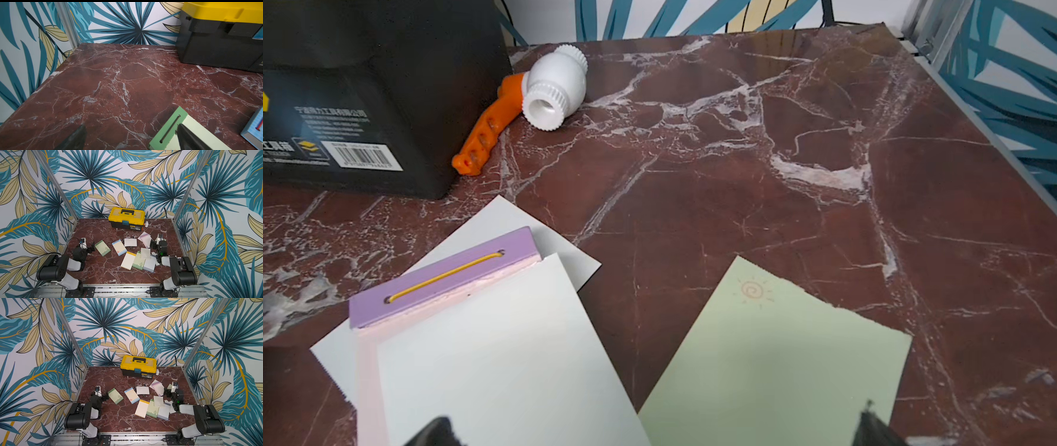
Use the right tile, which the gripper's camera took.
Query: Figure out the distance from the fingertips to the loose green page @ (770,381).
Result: About 0.107 meters
